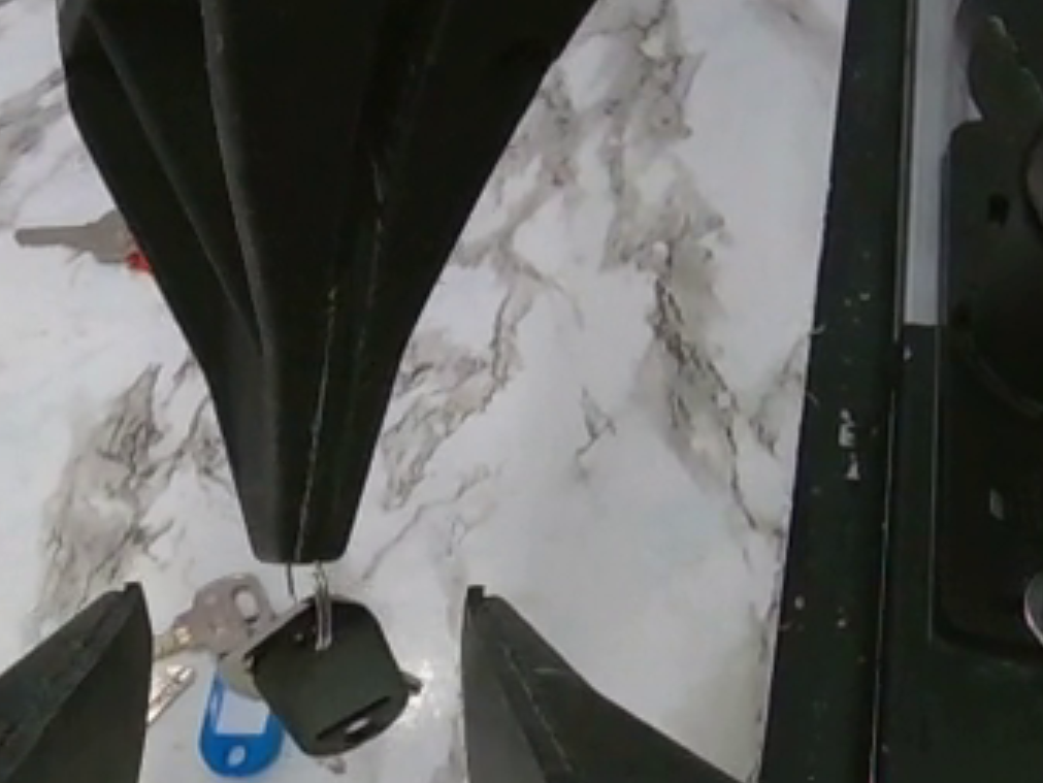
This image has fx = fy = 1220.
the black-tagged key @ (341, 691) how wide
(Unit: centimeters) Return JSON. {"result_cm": 2.1}
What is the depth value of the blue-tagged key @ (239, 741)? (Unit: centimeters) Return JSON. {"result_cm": 32.8}
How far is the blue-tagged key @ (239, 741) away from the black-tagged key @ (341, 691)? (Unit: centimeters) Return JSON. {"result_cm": 14.6}
